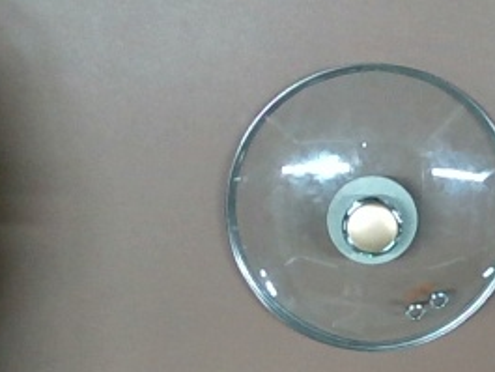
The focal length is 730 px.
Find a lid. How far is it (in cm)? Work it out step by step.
Location: (301, 180)
Edges: (374, 64), (374, 350)
Size in pixels = 350 − 64 = 286 px
Physical size ≈ 23.8 cm
Depth = focal length × physical size / size in pixels = 730 × 23.8 / 286 = 60.7 cm
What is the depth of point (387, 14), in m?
0.569
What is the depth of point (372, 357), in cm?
62.3
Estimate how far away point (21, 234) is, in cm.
61.5
